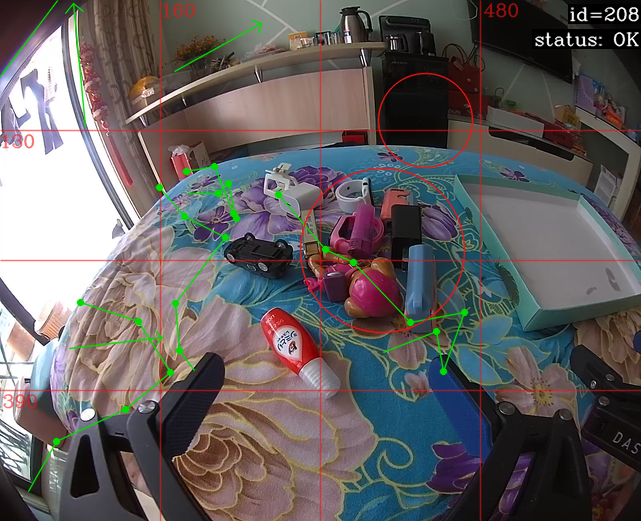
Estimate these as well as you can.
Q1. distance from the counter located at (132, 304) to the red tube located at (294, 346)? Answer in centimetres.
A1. 22.2 cm

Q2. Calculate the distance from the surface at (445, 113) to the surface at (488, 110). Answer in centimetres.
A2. 40.5 cm

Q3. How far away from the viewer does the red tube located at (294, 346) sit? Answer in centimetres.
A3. 15.7 cm

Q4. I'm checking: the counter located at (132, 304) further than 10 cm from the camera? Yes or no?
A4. yes

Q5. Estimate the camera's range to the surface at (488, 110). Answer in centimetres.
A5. 97.2 cm

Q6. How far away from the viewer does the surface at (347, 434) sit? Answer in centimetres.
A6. 13.1 cm

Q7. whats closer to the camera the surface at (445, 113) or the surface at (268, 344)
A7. the surface at (268, 344)

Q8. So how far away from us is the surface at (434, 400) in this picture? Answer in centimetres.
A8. 13.5 cm

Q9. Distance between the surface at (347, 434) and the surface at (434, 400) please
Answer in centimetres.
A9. 5.9 cm

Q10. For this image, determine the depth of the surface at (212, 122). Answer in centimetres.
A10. 125.6 cm

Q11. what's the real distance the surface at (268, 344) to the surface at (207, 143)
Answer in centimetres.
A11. 174.8 cm

